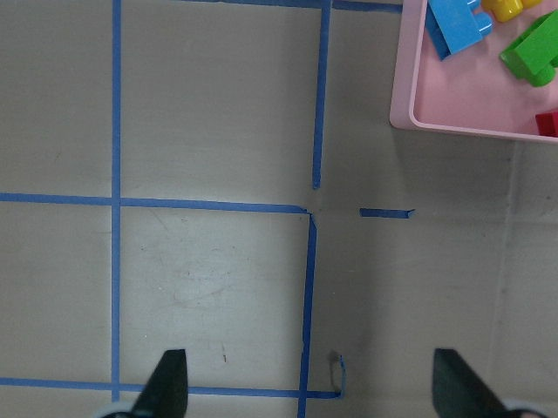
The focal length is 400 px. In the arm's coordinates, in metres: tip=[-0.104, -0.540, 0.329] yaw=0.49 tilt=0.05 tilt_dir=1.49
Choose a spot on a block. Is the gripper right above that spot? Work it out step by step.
Block: pixel (454, 28)
Spot straight below the gripper: (286, 237)
Gap right in the image ~ 0.184 m
Gap up in the image ~ 0.230 m
Image right, in the arm's axes = (cos(yaw), sin(yaw)) = (cos(0.49), sin(0.49)) = (0.882, 0.471)
Image up, in the arm's axes = (-sin(yaw), cos(yaw)) = (-0.471, 0.882)
Move = gap right * image right + gap up * image up = 0.184 * (0.882, 0.471) + 0.230 * (-0.471, 0.882) = (0.054, 0.290) m
Target = tip + move = (-0.104, -0.540) + (0.054, 0.290) = (-0.050, -0.250) m
Length of the move = sqrt(0.054**2 + 0.290**2) = 0.295 m
Lined up (within 0.02 m)? 0.295 >= 0.02, so no
